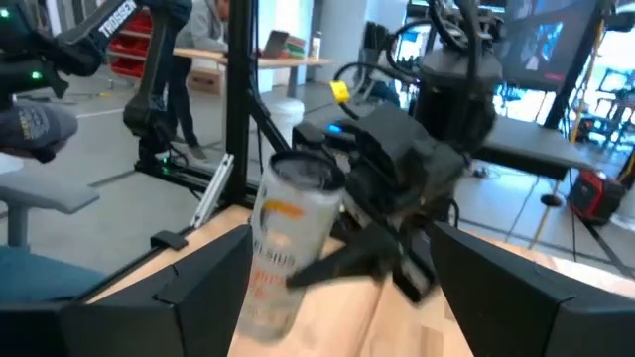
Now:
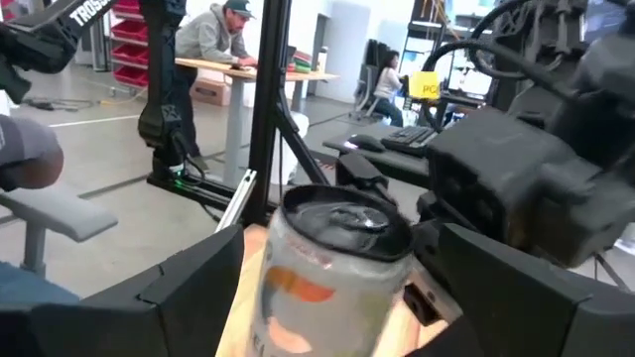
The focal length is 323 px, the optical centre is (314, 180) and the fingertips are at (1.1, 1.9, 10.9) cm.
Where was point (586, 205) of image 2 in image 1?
[429, 161]
